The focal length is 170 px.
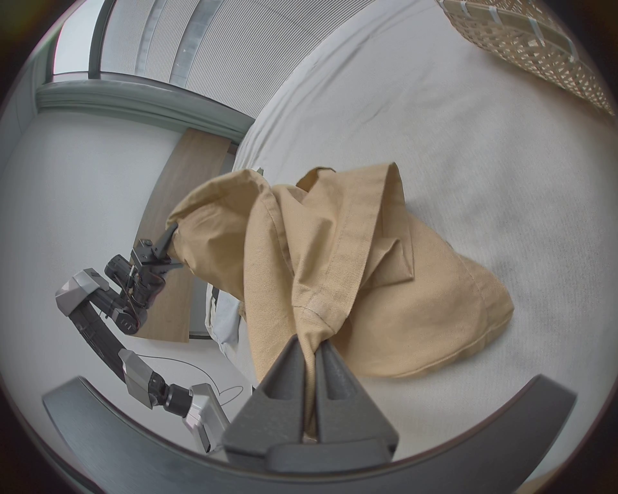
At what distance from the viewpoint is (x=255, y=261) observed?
0.420 ft

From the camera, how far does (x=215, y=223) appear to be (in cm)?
22.1

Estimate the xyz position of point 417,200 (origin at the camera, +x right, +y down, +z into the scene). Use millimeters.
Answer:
(98, -43, 132)

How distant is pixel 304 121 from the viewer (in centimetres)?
34.5

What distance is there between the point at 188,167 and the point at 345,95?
46.49 inches

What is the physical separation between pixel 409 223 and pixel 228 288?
0.244 m

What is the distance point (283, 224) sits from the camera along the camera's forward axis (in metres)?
0.141

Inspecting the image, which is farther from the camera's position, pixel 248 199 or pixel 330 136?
pixel 330 136

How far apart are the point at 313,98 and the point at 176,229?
0.438 m

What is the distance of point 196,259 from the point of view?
0.711ft

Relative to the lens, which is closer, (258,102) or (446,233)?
(446,233)

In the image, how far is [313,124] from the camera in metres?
0.306

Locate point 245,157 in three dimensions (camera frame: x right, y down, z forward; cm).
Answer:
(-34.3, -48.7, 79.9)

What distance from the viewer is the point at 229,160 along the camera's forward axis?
49.08 inches

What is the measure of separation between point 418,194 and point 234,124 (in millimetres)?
1455

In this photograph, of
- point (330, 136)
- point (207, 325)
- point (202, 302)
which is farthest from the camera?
point (202, 302)

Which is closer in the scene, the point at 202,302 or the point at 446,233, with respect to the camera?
the point at 446,233

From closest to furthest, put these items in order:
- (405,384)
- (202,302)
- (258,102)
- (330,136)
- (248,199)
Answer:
(405,384) → (248,199) → (330,136) → (202,302) → (258,102)

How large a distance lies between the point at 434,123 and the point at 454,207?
9.4 centimetres

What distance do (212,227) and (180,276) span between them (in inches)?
32.24

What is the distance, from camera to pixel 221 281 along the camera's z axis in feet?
0.751

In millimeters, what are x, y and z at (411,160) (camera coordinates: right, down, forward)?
(102, -88, 139)

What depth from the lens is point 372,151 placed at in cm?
18.0
